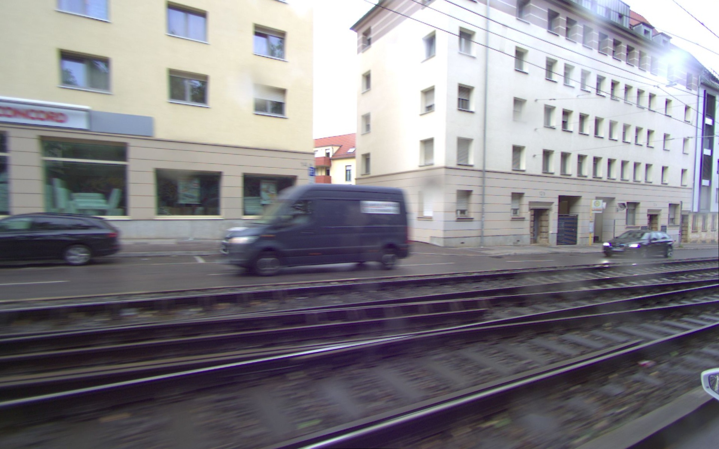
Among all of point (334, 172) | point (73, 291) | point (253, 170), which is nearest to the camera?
point (73, 291)

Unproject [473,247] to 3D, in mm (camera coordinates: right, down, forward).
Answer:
(6127, 1052, 20385)

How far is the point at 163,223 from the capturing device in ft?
53.7

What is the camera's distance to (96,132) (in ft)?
49.0

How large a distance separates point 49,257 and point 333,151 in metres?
48.0

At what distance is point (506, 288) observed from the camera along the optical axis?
812cm

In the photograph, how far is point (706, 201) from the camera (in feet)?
132

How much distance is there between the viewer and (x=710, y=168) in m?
40.5

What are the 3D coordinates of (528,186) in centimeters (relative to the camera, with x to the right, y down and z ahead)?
(1107, -263, 2454)

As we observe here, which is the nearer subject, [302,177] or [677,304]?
[677,304]

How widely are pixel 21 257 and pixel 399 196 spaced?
38.3ft

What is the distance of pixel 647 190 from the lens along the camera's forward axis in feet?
109

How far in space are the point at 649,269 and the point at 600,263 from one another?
2.02 metres

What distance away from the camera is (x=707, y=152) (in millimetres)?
39829

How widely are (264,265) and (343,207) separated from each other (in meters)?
2.92

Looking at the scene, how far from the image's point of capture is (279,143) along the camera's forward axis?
61.7 ft

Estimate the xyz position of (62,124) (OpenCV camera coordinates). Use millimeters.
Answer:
(-11693, -3850, 14385)

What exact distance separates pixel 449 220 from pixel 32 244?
17.9m

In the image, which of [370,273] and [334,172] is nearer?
[370,273]

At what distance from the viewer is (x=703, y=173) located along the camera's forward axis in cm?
3946

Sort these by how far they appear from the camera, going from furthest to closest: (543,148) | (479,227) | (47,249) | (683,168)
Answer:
(683,168)
(543,148)
(479,227)
(47,249)

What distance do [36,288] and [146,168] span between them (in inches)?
402

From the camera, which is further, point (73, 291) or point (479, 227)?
point (479, 227)
